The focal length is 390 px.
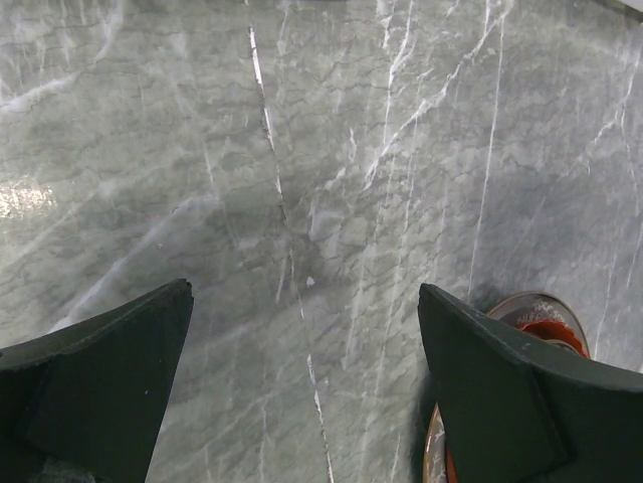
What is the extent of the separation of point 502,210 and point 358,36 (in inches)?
6.97

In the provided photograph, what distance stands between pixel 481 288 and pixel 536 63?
19.9 centimetres

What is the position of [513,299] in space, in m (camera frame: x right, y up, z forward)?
(0.143, -0.041, 0.289)

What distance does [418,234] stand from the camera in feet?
0.876

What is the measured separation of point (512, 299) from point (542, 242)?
90mm

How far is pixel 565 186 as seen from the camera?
0.364 metres

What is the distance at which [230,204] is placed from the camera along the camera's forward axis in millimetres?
198

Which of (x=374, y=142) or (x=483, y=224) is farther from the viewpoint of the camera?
(x=483, y=224)

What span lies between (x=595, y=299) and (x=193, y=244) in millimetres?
410

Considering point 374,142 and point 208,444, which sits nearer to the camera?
point 208,444

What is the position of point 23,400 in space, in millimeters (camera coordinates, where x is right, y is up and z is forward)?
(-50, -27, 66)

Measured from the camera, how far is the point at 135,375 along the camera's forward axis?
0.344 ft

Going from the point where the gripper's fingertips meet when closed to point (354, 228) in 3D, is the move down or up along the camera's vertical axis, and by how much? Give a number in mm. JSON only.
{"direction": "up", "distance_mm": 27}

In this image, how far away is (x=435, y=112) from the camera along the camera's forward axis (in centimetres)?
27.1

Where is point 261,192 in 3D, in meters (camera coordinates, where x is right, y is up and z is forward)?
(-0.031, 0.027, 0.207)

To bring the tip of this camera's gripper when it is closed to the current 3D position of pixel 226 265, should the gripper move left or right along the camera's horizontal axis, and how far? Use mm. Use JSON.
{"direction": "left", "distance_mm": 41}

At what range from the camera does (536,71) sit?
0.333 m

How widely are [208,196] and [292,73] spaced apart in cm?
8.3

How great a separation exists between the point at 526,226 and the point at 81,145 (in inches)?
12.81

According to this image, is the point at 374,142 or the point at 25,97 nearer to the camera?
the point at 25,97

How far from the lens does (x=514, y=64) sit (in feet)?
1.038

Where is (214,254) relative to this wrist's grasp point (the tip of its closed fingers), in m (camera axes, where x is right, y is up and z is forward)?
(-0.046, 0.013, 0.046)

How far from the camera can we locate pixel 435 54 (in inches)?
10.60

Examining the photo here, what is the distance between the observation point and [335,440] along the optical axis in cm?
23.8

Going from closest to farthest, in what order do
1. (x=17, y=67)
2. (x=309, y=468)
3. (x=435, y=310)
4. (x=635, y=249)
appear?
(x=435, y=310) → (x=17, y=67) → (x=309, y=468) → (x=635, y=249)

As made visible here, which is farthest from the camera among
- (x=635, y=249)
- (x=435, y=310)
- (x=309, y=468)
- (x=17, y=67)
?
(x=635, y=249)

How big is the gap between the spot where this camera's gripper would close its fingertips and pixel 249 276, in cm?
6.4
